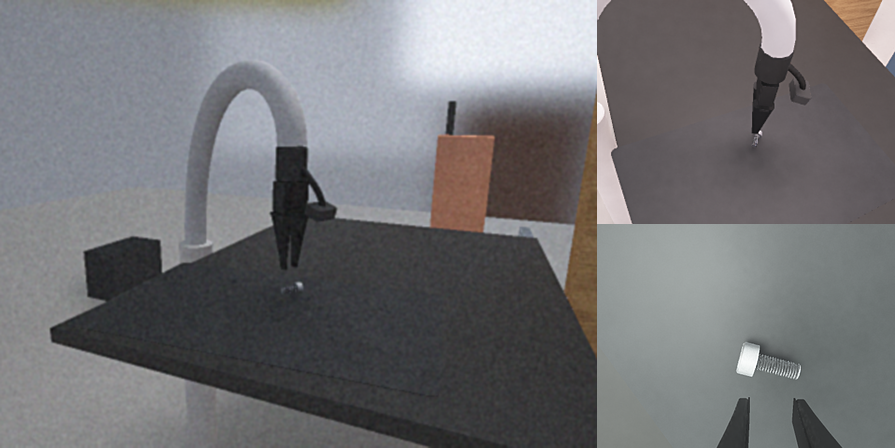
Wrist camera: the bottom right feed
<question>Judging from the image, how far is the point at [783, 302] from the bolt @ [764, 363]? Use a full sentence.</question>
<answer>Going straight from the point at [783, 302] to the bolt @ [764, 363] covers 4.5 cm.</answer>
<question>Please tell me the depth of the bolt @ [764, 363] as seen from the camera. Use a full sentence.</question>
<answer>From the viewpoint of this photo, the bolt @ [764, 363] is 16.5 cm away.</answer>
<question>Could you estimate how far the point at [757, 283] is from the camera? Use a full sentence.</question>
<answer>The range from the camera to the point at [757, 283] is 16.7 cm.</answer>
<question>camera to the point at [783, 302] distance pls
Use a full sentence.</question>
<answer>The distance from the camera to the point at [783, 302] comes out to 16.9 cm.</answer>
